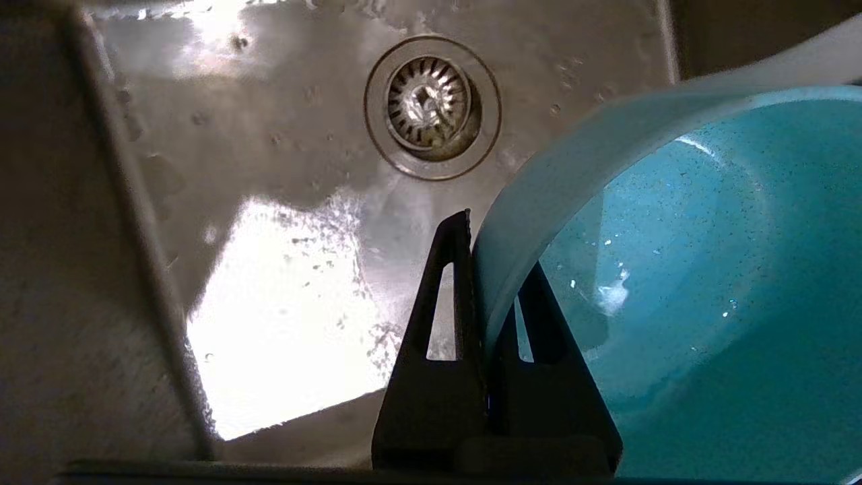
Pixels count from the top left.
(1) What would you say the width of the drain near x=432, y=98 is? Use a full sentence.
Solution: Edge to edge, the drain near x=432, y=98 spans 11.4 cm.
(2) In this image, which is closer: the drain near x=432, y=98 or the teal bowl near x=695, y=243? Use a full sentence.
Solution: Of the teal bowl near x=695, y=243 and the drain near x=432, y=98, the one nearer the lens is the teal bowl.
